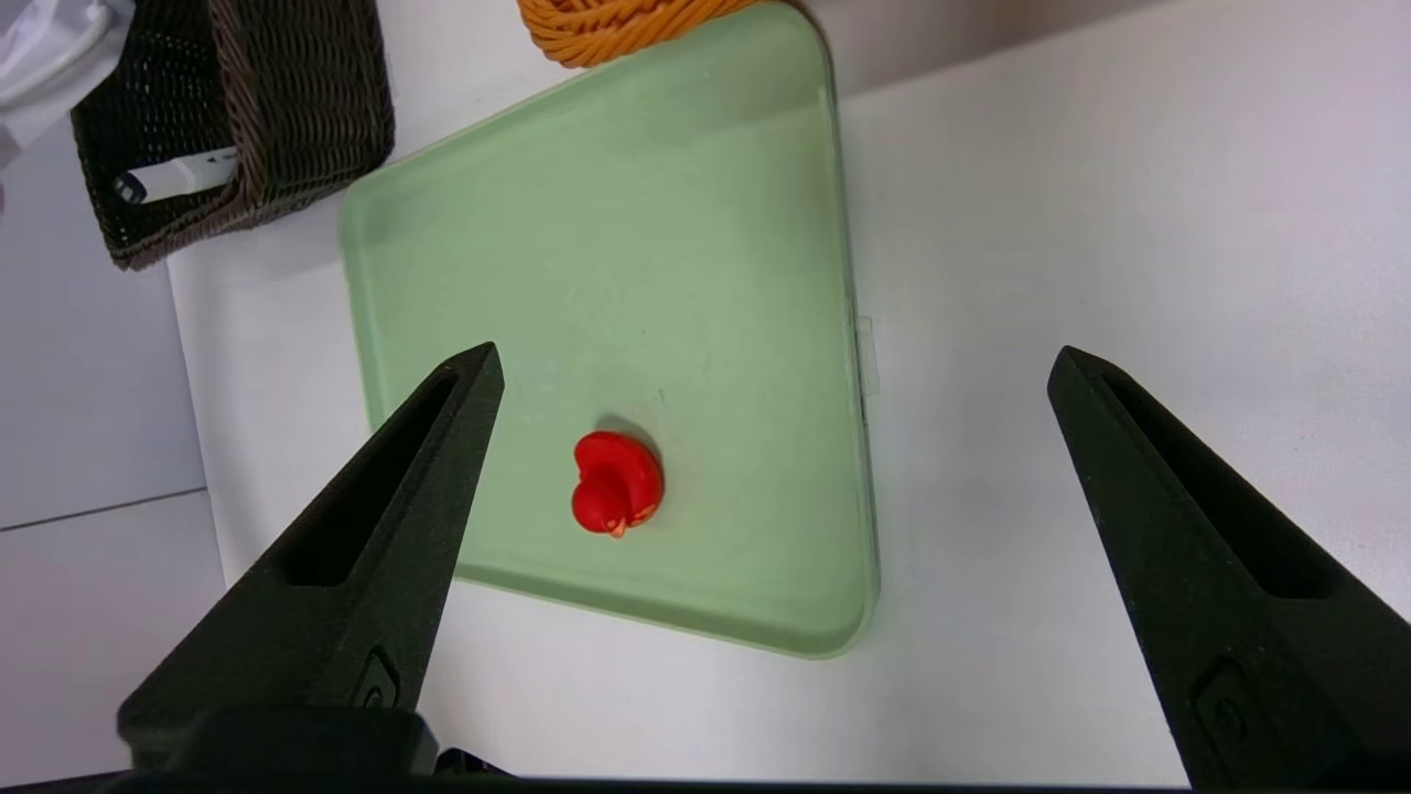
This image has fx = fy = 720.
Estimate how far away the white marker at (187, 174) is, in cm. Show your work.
Real span ≈ 5.7 cm
Endpoints: (118, 192), (236, 162)
Apparent span = sqrt((236 - 118)^2 + (192 - 162)^2) = 122 px
Distance = focal length * real span / apparent span = 720 * 5.7 / 122 = 33.6 cm
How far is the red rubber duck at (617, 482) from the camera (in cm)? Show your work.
Real span ≈ 4.8 cm
Endpoints: (615, 537), (620, 435)
Apparent span = sqrt((620 - 615)^2 + (537 - 435)^2) = 102 px
Distance = focal length * real span / apparent span = 720 * 4.8 / 102 = 33.9 cm
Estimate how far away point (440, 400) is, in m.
0.10
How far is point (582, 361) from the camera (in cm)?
37.6
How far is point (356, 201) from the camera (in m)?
0.49
